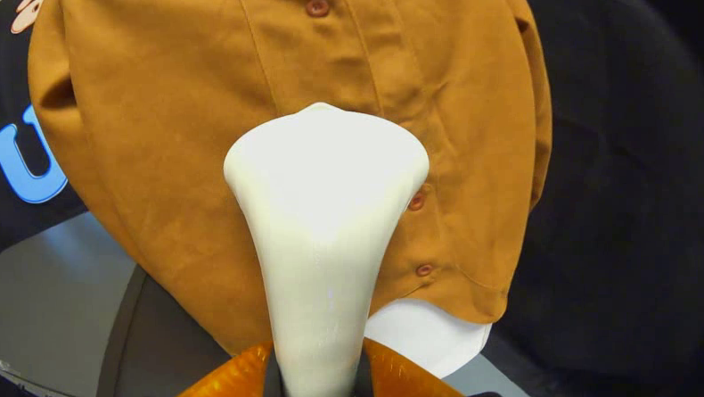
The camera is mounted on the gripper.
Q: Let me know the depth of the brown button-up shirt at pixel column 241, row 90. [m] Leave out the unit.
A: 0.169
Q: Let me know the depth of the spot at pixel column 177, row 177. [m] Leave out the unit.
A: 0.176
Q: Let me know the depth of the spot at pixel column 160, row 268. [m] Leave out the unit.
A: 0.173
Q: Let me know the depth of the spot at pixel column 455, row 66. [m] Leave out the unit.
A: 0.196
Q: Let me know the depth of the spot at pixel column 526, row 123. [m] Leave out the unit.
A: 0.224
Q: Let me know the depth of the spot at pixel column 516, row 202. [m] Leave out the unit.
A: 0.252
